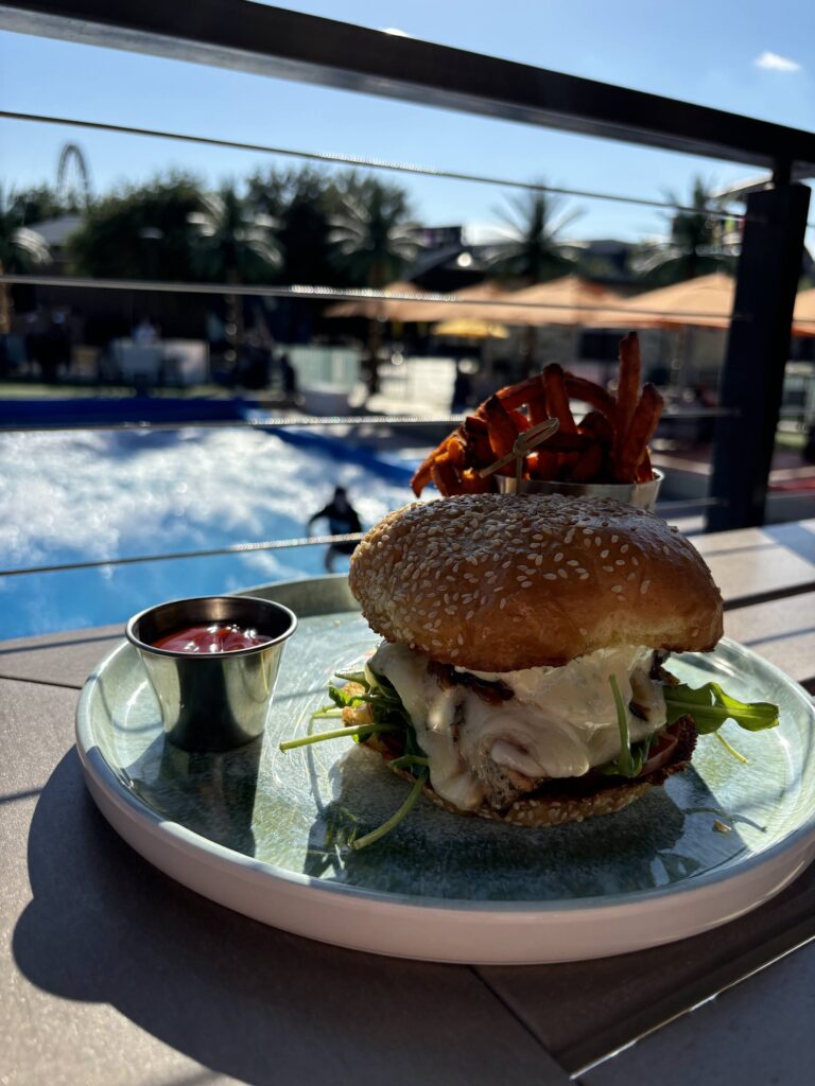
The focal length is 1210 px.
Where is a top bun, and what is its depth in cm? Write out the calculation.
Location: (533, 582)
Opposite edges: (350, 576), (718, 592)
Apparent size = sqrt((718 - 350)^2 + (592 - 576)^2) = 368 px
Actual size ≈ 12.0 cm
Depth = focal length * actual size / apparent size = 1210 * 12.0 / 368 = 39.5 cm
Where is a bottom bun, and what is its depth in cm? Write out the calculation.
Location: (568, 788)
Opposite edges: (395, 772), (685, 769)
Apparent size = sqrt((685 - 395)^2 + (772 - 769)^2) = 290 px
Actual size ≈ 9.0 cm
Depth = focal length * actual size / apparent size = 1210 * 9.0 / 290 = 37.6 cm
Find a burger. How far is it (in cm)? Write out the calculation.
Location: (532, 654)
Opposite edges: (370, 625), (775, 707)
Apparent size = sqrt((775 - 370)^2 + (707 - 625)^2) = 413 px
Actual size ≈ 13.5 cm
Depth = focal length * actual size / apparent size = 1210 * 13.5 / 413 = 39.6 cm
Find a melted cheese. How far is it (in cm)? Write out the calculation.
Location: (523, 721)
Opposite edges: (414, 725), (664, 706)
Apparent size = sqrt((664 - 414)^2 + (725 - 706)^2) = 251 px
Actual size ≈ 8.2 cm
Depth = focal length * actual size / apparent size = 1210 * 8.2 / 251 = 39.5 cm
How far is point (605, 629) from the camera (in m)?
0.385
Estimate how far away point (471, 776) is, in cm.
37.8
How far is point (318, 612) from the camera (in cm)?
55.2
